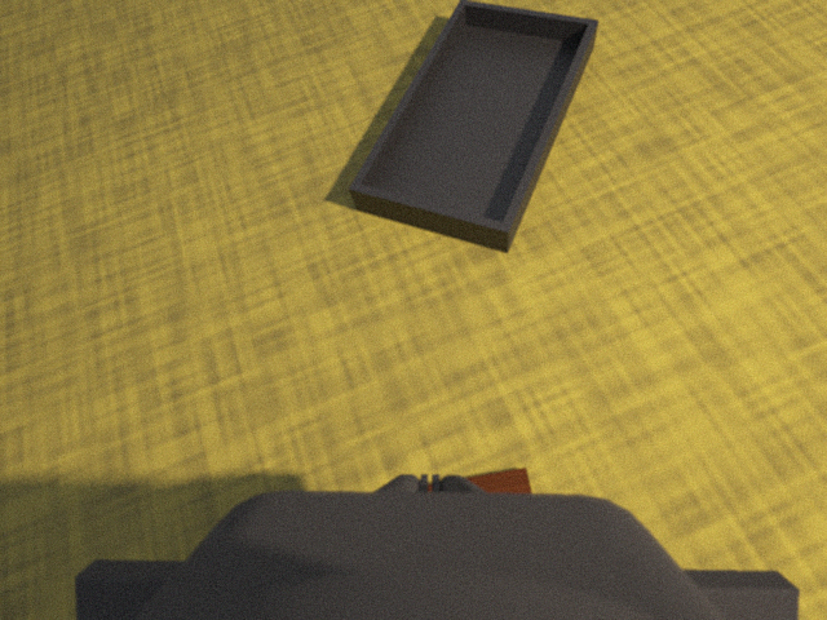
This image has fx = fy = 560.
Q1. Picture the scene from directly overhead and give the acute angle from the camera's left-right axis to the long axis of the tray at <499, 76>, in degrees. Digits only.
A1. 66

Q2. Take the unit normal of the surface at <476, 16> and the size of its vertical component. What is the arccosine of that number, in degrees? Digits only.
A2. 90

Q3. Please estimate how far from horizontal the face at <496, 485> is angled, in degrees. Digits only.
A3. 0

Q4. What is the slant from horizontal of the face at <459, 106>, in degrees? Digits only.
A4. 0

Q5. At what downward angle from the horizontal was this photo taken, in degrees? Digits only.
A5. 61

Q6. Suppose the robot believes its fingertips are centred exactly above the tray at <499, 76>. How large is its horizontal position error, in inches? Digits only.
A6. 7

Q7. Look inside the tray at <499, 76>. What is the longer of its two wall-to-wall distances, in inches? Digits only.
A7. 5

